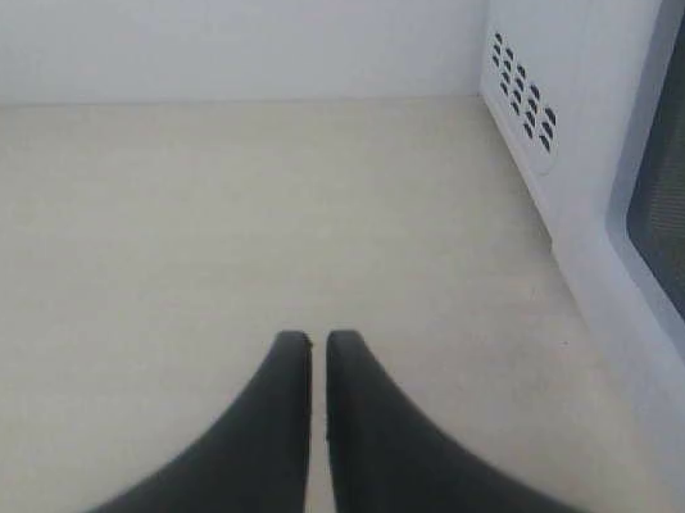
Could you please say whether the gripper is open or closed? The gripper looks almost fully closed, with just a narrow gap between its fingers.
What's the depth to the spot at x=196, y=17, in inches? 22.7 in
In three-dimensional space, how far apart are the spot at x=196, y=17 and point x=545, y=59, in inches? 12.8 in
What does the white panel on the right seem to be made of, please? Possibly painted metal or plastic.
How far back from the lens is point x=107, y=5, in inches? 22.4 in
Is point x=518, y=107 nearer the camera than point x=321, y=122, or is it the reverse? point x=518, y=107
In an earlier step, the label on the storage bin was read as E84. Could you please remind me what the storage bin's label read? It read E84.
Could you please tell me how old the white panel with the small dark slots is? Can't tell from the photo.
